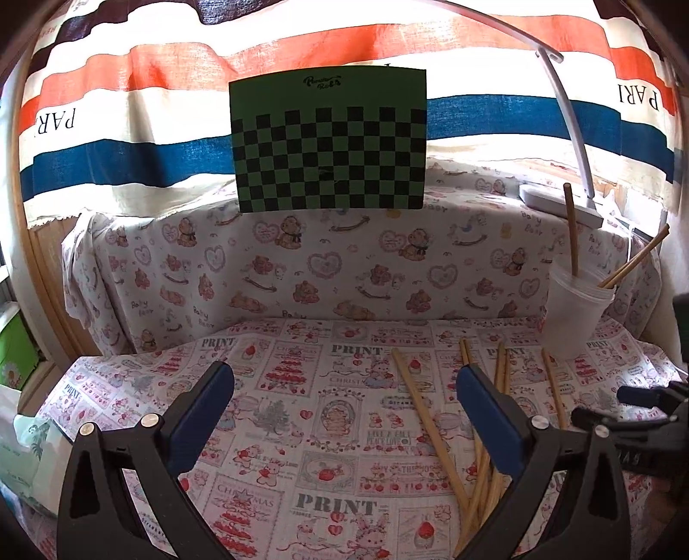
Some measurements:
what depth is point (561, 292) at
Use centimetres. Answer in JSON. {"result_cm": 21.6}
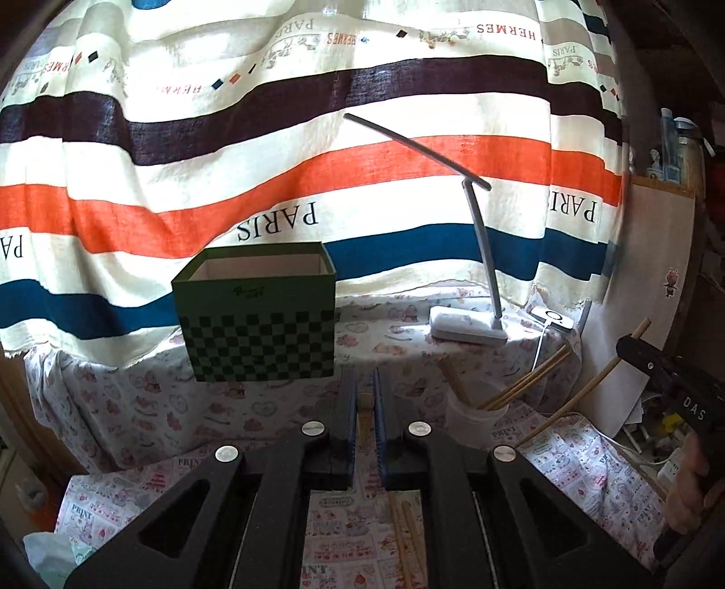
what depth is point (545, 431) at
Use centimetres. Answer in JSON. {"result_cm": 38.6}
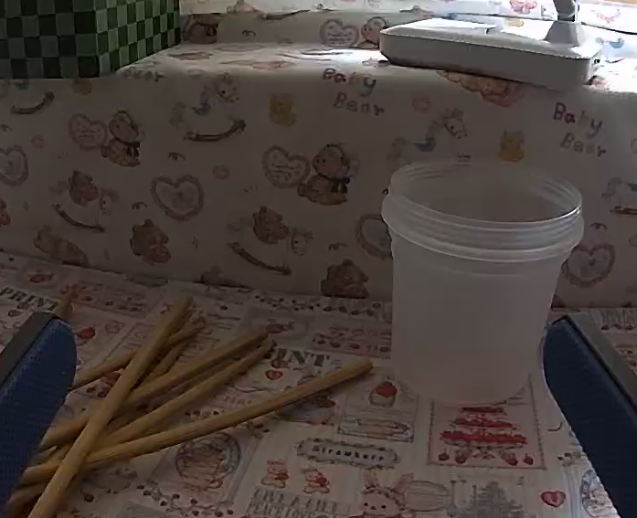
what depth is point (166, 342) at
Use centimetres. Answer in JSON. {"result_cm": 30.7}
